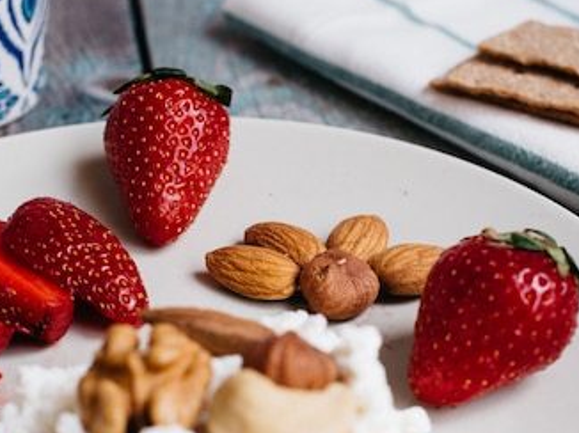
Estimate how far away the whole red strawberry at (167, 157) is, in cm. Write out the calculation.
Endpoints: (165, 68), (165, 246)
Real span ≈ 4.0 cm
Apparent span = 246 - 68 = 178 px
Focal length ≈ 1870 px
Distance = focal length · real span / apparent span = 1870 · 4.0 / 178 = 42.0 cm
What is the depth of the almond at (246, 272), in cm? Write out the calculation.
Endpoints: (204, 261), (298, 276)
Real span ≈ 2.1 cm
Apparent span = √((298 - 204)² + (276 - 261)²) = 95 px
Distance = focal length · real span / apparent span = 1870 · 2.1 / 95 = 41.3 cm
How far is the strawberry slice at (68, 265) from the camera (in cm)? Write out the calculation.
Endpoints: (11, 214), (149, 304)
Real span ≈ 3.4 cm
Apparent span = √((149 - 11)² + (304 - 214)²) = 165 px
Distance = focal length · real span / apparent span = 1870 · 3.4 / 165 = 38.5 cm
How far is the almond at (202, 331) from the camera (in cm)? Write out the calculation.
Endpoints: (142, 312), (258, 344)
Real span ≈ 2.3 cm
Apparent span = √((258 - 142)² + (344 - 312)²) = 120 px
Distance = focal length · real span / apparent span = 1870 · 2.3 / 120 = 35.8 cm
